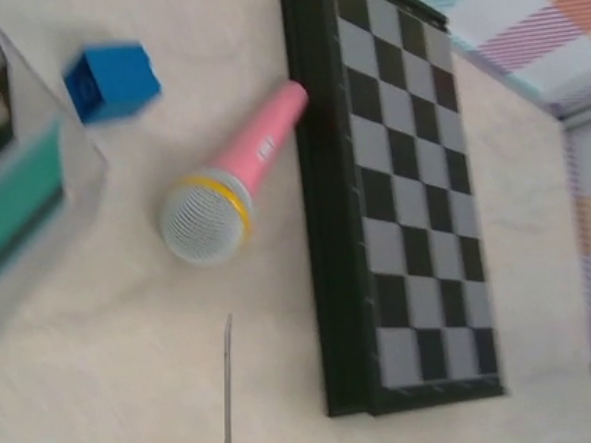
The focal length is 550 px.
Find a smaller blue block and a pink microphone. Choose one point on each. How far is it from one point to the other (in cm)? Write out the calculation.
Smaller blue block: at (112, 84), depth ~ 29.3 cm
Pink microphone: at (208, 213), depth ~ 30.0 cm
Difference in the image plane ~ 8.6 cm
Depth difference = 30.0 - 29.3 = 0.7 cm
Straight-line distance = sqrt(difference in the image plane**2 + depth difference**2) = sqrt(8.6**2 + 0.7**2) = 8.6 cm
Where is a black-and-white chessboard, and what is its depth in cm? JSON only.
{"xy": [406, 325], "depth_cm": 39.7}
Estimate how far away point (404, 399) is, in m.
0.38
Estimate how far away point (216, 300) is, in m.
0.35
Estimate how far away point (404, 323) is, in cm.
39.5
